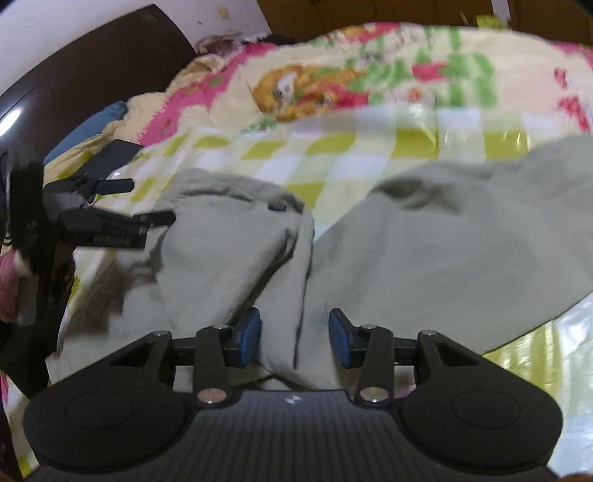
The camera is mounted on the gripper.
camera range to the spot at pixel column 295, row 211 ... 21 cm.
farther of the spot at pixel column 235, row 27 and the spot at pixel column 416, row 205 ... The spot at pixel column 235, row 27.
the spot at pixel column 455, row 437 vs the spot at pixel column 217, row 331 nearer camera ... The spot at pixel column 455, row 437.
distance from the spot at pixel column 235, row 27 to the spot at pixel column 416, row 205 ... 198 cm.
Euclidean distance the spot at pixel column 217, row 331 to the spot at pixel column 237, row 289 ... 7 cm.
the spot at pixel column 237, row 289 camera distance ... 16 cm.
